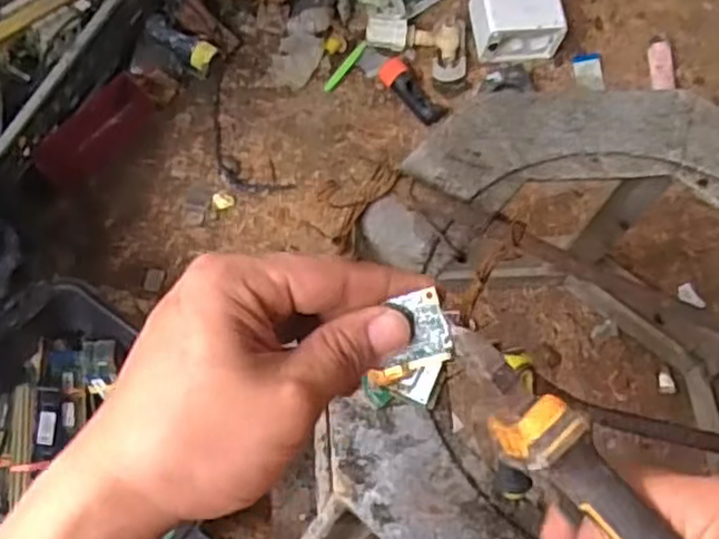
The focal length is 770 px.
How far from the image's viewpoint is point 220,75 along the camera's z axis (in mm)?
1012

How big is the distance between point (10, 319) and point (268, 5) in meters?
0.550

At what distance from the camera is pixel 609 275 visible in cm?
88.4

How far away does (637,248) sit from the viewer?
931 mm

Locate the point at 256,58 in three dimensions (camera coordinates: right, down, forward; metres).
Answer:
(-0.139, -0.284, 1.034)

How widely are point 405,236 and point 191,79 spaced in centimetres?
59.7

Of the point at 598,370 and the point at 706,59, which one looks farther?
the point at 706,59

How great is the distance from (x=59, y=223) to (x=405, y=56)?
1.610 ft

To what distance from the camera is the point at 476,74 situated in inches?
40.24

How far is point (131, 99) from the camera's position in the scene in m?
0.972

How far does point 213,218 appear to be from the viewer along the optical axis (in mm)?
913

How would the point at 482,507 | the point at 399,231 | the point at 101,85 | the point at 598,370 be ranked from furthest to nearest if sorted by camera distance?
1. the point at 101,85
2. the point at 598,370
3. the point at 399,231
4. the point at 482,507

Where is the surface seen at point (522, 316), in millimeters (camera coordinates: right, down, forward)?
(184, 53, 865)

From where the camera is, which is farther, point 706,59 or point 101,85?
point 706,59

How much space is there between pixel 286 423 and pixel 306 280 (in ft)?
0.166

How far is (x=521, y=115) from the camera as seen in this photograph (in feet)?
1.840

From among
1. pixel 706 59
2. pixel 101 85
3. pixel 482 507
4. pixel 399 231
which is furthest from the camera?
pixel 706 59

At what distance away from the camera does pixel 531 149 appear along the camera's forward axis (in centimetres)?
54.7

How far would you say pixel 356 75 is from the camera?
1.018 meters

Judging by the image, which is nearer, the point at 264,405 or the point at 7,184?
the point at 264,405

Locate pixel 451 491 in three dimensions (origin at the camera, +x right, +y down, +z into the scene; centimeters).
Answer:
(5.2, 12.7, 43.8)

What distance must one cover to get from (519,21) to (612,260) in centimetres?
33.0

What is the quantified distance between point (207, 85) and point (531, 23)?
42.7 centimetres
